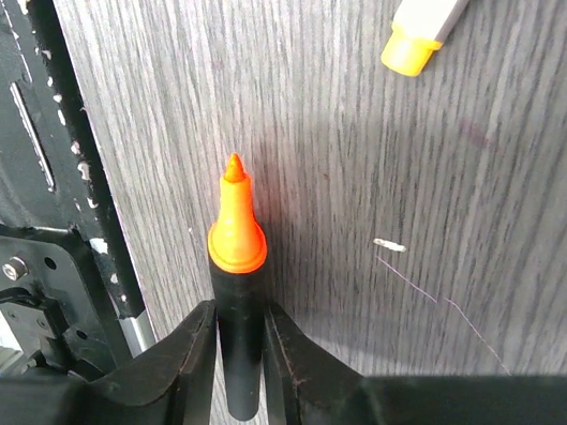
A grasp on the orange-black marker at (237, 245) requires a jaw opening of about 0.5 in.
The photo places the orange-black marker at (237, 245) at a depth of 4.3 in.
